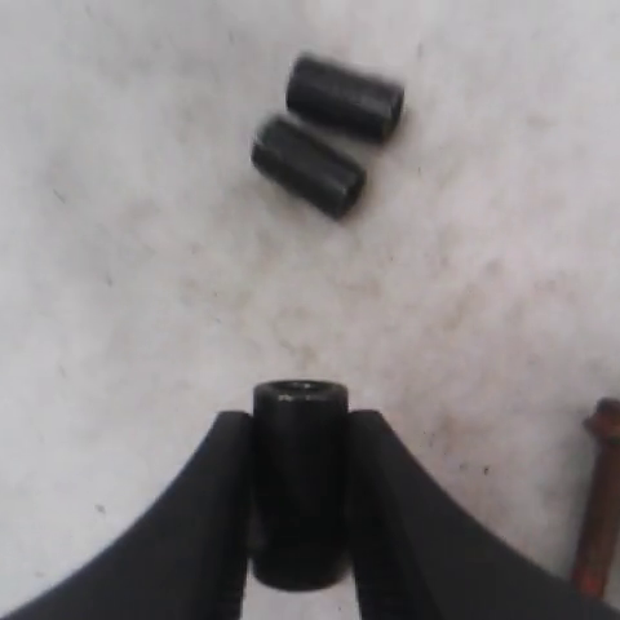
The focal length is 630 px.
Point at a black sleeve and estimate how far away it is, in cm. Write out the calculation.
Position in the image: (300, 491)
Edges: (299, 380), (299, 590)
Size in the image = 590 - 380 = 210 px
True size ≈ 3.5 cm
Distance = focal length × true size / size in the image = 630 × 3.5 / 210 = 10.5 cm
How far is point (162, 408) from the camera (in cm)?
21.8
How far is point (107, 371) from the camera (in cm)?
22.2
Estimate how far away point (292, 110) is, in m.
0.200
